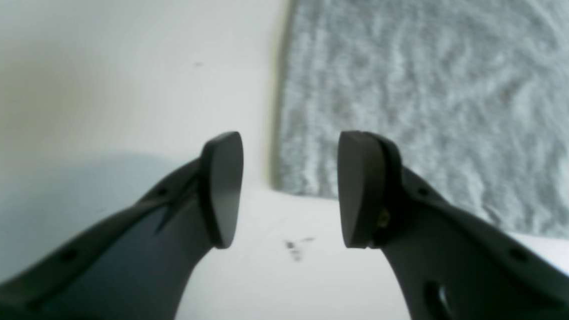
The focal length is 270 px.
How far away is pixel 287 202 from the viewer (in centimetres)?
16.5

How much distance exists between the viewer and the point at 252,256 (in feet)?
0.516

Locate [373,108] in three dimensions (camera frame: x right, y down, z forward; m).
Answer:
(0.061, -0.035, 0.184)

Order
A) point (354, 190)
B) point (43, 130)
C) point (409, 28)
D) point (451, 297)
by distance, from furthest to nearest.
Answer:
point (409, 28)
point (43, 130)
point (354, 190)
point (451, 297)

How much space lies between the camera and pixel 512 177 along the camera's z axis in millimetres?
195

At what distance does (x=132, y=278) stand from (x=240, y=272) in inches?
3.89

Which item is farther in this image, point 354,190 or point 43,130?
point 43,130

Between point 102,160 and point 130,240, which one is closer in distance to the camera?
point 130,240

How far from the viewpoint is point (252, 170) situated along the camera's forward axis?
0.164m

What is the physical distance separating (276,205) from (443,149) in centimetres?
12.7

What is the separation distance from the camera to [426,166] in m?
0.185

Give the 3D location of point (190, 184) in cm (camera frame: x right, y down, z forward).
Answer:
(-2.9, 0.8, 8.5)

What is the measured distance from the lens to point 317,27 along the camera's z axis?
7.20 inches

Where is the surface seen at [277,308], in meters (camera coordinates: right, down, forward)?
(-0.004, 0.086, 0.156)

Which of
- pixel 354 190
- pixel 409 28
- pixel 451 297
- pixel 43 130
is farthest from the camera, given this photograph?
pixel 409 28

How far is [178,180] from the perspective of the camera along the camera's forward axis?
0.279 feet

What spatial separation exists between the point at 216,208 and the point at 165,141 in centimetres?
8.7

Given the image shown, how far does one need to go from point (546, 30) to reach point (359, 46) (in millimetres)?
181

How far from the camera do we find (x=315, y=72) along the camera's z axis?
0.178 meters

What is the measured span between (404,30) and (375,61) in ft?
0.119

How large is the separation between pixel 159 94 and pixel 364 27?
143mm

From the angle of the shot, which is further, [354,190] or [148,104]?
[148,104]

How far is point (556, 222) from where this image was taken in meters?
0.195
